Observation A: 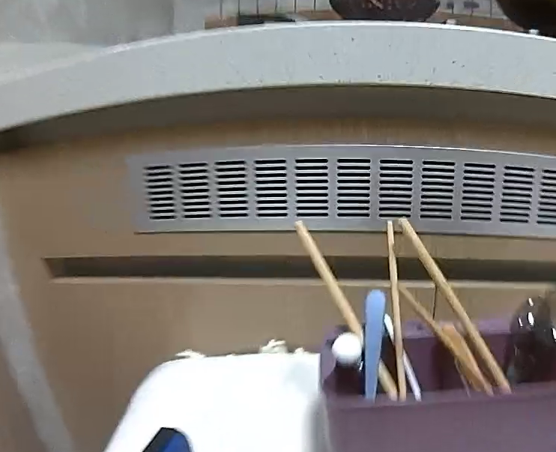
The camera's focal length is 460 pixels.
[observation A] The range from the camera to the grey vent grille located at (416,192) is 39.7 centimetres.
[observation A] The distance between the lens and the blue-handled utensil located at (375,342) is 30.5 centimetres.
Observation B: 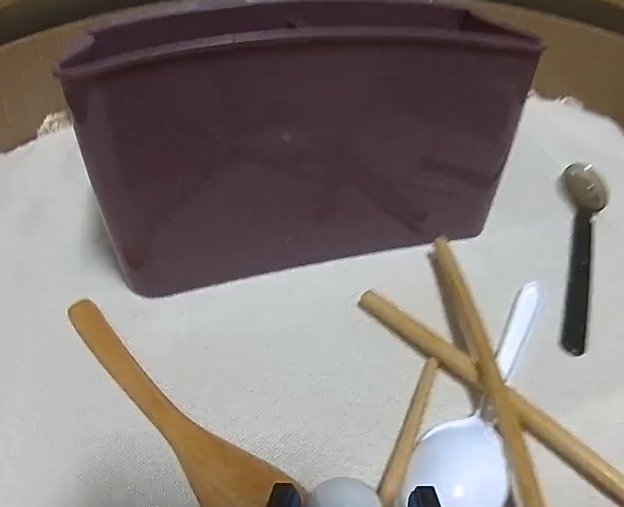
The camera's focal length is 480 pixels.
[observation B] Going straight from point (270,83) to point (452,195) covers 9.8 centimetres.
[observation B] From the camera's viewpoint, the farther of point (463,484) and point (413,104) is point (413,104).
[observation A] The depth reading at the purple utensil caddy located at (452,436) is 25.3 centimetres.
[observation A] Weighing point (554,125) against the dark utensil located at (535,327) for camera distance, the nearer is the dark utensil located at (535,327).
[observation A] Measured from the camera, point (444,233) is 40.3 centimetres away.
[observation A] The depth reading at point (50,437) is 54.2 centimetres.
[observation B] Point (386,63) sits 16.0 centimetres from the camera.
